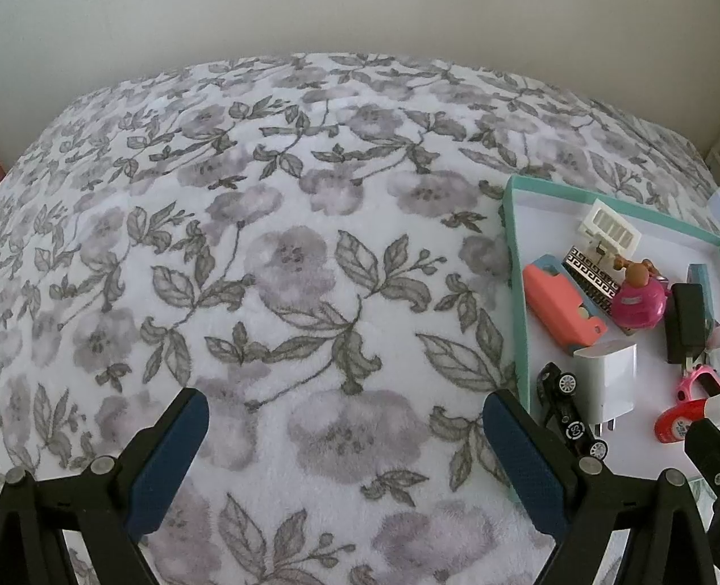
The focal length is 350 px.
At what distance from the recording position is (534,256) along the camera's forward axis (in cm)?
24.3

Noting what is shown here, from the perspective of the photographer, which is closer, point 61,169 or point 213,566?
point 213,566

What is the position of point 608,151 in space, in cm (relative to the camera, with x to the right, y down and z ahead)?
(30.1, -16.9, 31.7)

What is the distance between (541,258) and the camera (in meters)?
0.218

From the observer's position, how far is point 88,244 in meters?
0.271

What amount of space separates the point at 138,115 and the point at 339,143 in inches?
13.59

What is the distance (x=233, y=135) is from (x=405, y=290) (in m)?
0.261

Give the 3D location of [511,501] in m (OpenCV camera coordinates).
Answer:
(0.090, 0.121, 0.164)

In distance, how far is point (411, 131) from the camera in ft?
1.048

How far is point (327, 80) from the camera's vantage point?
0.390 m

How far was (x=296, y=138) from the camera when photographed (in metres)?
0.323

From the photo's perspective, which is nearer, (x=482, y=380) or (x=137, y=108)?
(x=482, y=380)

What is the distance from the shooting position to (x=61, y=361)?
21.0 centimetres

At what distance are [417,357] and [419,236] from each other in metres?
0.094

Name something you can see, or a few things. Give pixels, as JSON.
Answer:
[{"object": "red-labelled bottle", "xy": [683, 416]}]

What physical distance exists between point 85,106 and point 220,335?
0.670 metres

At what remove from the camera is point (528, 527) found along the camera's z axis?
0.154 m

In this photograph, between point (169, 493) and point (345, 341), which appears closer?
point (169, 493)
